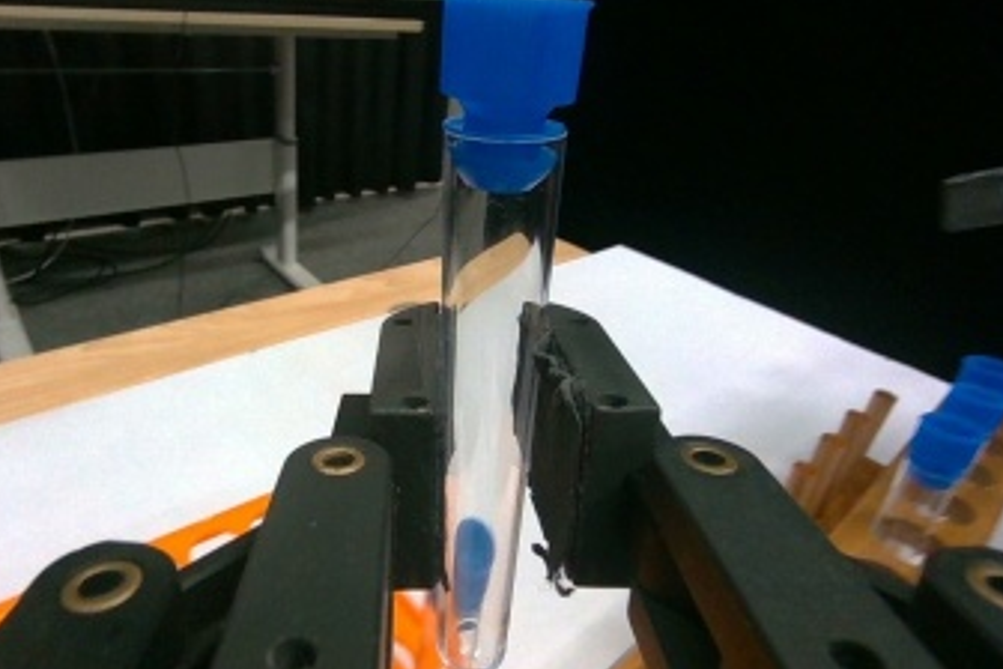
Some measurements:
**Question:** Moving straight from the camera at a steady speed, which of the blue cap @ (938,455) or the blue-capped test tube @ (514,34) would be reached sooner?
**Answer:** The blue-capped test tube.

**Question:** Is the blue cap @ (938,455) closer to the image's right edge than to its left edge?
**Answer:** Yes.

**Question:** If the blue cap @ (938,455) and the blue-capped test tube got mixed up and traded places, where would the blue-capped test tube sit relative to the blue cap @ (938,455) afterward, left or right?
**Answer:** Right.

